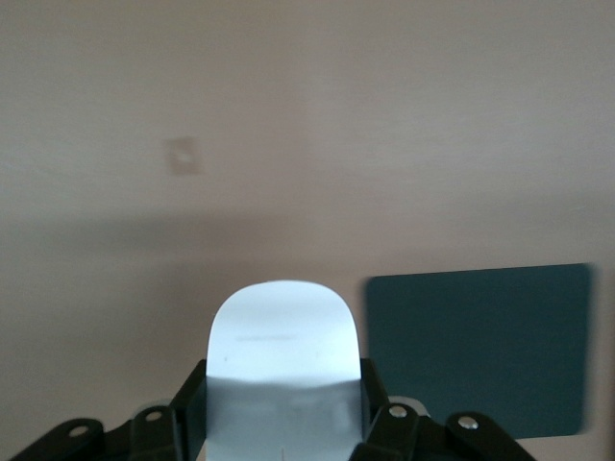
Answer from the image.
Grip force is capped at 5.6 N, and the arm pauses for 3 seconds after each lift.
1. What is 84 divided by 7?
12
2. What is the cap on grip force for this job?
5.6 N
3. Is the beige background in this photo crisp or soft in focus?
It looks soft and blurry, with little fine detail.
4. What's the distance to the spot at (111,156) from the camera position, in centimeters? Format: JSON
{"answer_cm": 28.7}
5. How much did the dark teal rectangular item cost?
The photo gives no way to tell its price.
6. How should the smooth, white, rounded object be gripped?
Gently, by both sides
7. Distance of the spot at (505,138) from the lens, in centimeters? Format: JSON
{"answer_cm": 29.7}
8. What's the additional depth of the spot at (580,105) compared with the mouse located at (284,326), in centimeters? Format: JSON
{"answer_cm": 15.0}
